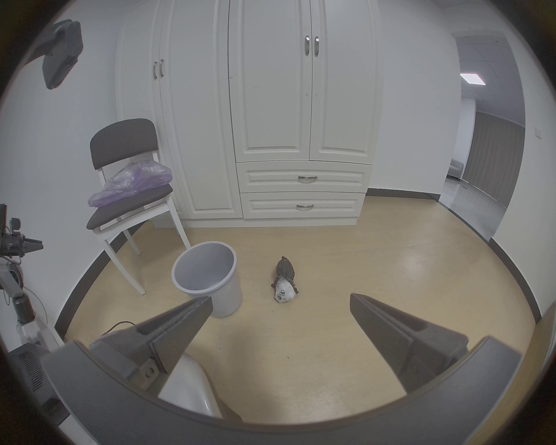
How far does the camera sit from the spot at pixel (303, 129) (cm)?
68.3 cm
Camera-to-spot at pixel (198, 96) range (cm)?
56.1 cm
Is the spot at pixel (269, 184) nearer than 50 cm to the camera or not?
no
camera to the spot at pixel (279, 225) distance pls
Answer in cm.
102.8 cm
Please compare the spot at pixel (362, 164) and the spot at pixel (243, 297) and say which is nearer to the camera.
the spot at pixel (243, 297)
